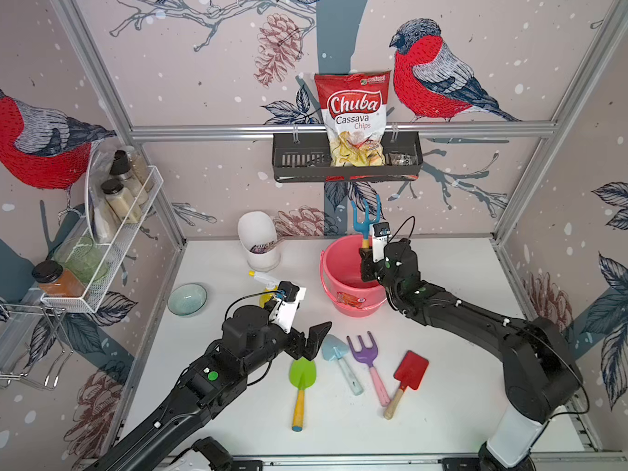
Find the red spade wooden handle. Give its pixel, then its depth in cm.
(411, 367), 91.3 cm
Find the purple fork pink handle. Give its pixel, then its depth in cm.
(368, 354), 93.3 cm
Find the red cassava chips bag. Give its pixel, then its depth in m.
(355, 117), 0.835 m
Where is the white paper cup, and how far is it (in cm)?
(256, 228), 108.1 cm
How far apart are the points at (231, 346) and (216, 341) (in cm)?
4.3
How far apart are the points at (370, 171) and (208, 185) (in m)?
0.545
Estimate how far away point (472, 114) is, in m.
0.954
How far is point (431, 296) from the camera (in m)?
0.664
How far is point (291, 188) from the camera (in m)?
1.145
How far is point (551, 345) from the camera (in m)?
0.495
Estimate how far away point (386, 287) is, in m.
0.749
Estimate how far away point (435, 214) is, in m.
1.240
